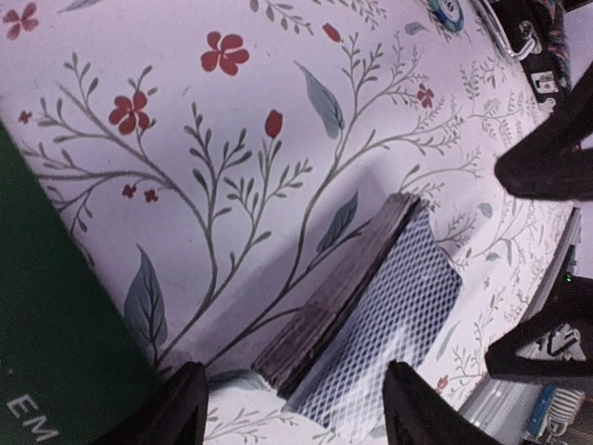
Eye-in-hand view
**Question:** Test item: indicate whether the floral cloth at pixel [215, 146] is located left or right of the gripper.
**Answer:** Left

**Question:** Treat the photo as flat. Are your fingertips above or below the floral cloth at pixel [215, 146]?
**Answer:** Below

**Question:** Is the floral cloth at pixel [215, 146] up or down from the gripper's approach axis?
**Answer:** Up

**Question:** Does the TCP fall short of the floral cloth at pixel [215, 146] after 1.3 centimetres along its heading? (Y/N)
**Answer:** Y

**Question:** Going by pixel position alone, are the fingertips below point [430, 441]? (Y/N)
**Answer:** N

